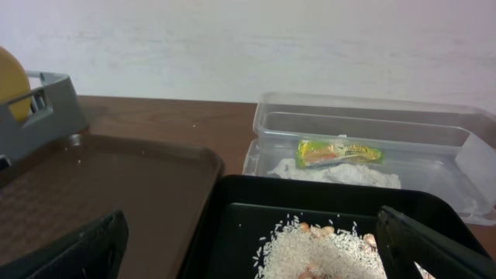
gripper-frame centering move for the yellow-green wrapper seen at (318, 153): 10.7 cm to the right, 10.6 cm down
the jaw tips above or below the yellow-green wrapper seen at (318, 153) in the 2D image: below
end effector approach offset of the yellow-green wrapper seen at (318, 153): 26.2 cm
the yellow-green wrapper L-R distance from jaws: 10.7 cm to the right
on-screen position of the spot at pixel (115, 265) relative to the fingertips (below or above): below
